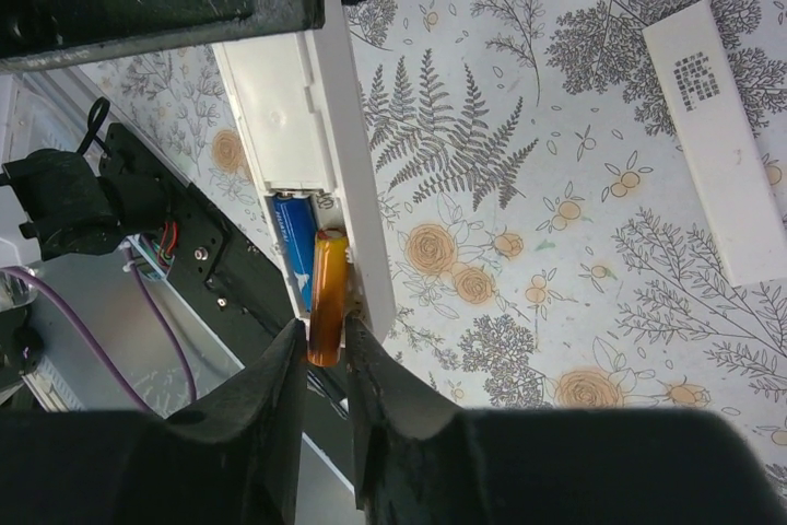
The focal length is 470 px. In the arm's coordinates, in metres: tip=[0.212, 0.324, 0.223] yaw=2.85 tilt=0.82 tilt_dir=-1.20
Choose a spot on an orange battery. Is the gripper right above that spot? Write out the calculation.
Orange battery: at (331, 243)
Where the gripper would land: (325, 325)
Offset right in the image ≈ 0.007 m
Offset up in the image ≈ 0.028 m
Image right, in the arm's axes = (cos(yaw), sin(yaw)) = (cos(2.85), sin(2.85)) = (-0.958, 0.287)
Image up, in the arm's axes = (-sin(yaw), cos(yaw)) = (-0.287, -0.958)
Move = offset right × image right + offset up × image up = 0.007 × (-0.958, 0.287) + 0.028 × (-0.287, -0.958) = (-0.015, -0.025) m
New position = tip + move = (0.212, 0.324) + (-0.015, -0.025) = (0.197, 0.299) m
Length of the move = √((-0.015)² + (-0.025)²) = 0.029 m
Lined up (within 0.02 m)? 0.029 ≥ 0.02, so no
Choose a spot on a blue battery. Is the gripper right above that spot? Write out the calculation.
Blue battery: at (295, 221)
Where the gripper would land: (325, 325)
Offset right in the image ≈ -0.004 m
Offset up in the image ≈ 0.034 m
Image right, in the arm's axes = (cos(yaw), sin(yaw)) = (cos(2.85), sin(2.85)) = (-0.958, 0.287)
Image up, in the arm's axes = (-sin(yaw), cos(yaw)) = (-0.287, -0.958)
Move = offset right × image right + offset up × image up = -0.004 × (-0.958, 0.287) + 0.034 × (-0.287, -0.958) = (-0.006, -0.034) m
New position = tip + move = (0.212, 0.324) + (-0.006, -0.034) = (0.206, 0.290) m
Length of the move = √((-0.006)² + (-0.034)²) = 0.035 m
Lined up (within 0.02 m)? 0.035 ≥ 0.02, so no
